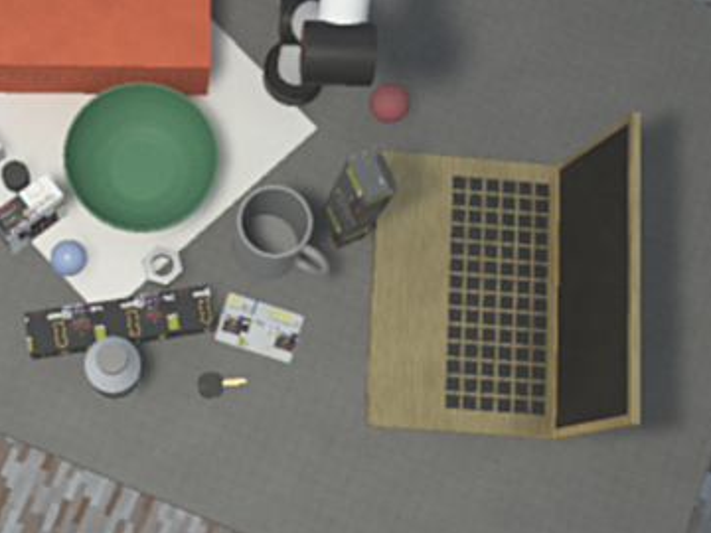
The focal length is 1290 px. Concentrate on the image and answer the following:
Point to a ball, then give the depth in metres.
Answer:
(68, 257), 1.344 metres

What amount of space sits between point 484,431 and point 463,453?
0.034 meters

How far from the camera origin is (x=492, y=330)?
1.428 meters

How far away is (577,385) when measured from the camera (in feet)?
4.470

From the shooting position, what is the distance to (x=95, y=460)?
1.345 meters

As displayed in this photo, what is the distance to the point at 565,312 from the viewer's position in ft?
4.633

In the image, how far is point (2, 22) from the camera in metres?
1.336

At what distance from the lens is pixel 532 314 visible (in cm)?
144.0

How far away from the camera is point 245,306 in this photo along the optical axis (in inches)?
55.27

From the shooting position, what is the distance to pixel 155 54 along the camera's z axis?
135.4 centimetres

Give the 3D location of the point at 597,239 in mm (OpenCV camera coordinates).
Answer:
(250, -27, 1353)

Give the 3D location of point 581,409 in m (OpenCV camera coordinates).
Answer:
(0.233, 0.148, 1.347)

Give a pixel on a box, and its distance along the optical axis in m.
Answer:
(119, 320), 1.343 m
